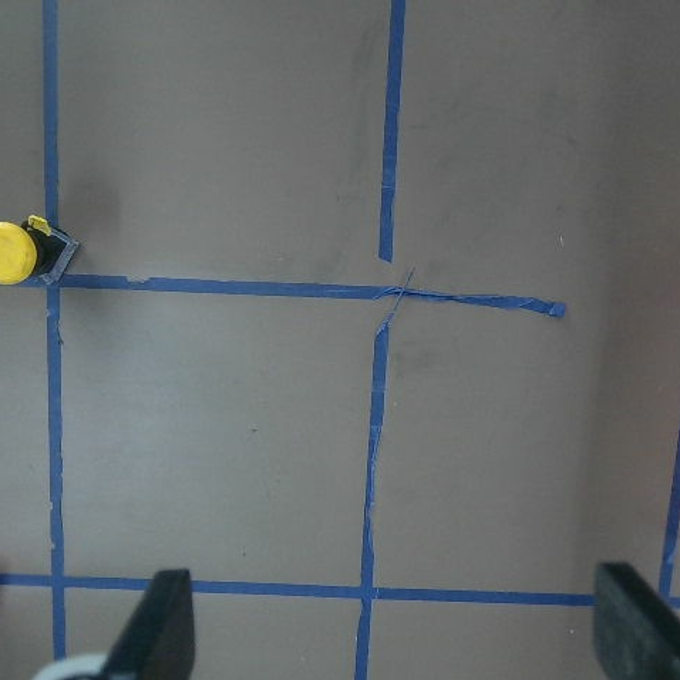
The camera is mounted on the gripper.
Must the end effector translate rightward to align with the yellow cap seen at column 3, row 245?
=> No.
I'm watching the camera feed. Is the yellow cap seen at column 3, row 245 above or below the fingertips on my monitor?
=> Above.
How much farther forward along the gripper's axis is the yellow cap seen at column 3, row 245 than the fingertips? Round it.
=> 0.25m.
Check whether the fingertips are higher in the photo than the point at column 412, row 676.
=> Yes.
